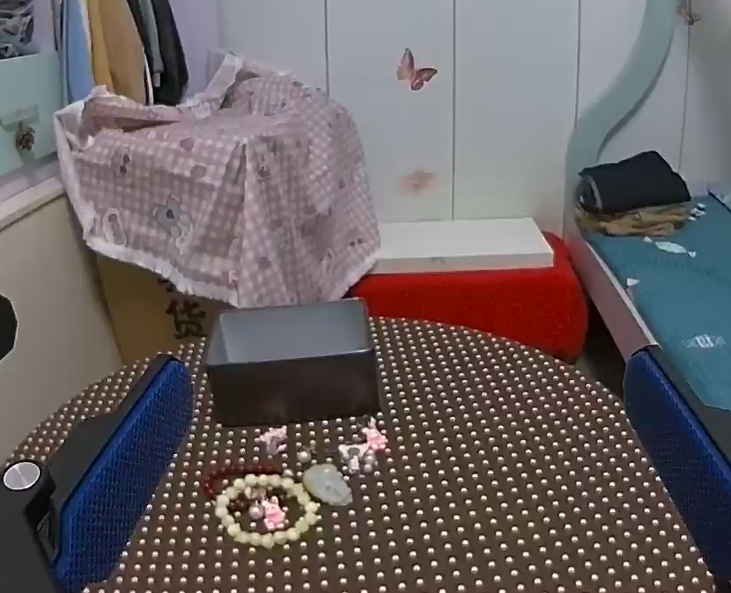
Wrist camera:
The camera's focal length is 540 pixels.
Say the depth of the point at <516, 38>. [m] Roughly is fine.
1.51m.

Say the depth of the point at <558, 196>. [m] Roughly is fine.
1.74m.

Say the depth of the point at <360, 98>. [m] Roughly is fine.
1.65m.

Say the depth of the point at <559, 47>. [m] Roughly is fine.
1.51m.

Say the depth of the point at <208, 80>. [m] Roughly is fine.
1.57m.

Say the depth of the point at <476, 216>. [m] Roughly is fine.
1.80m.

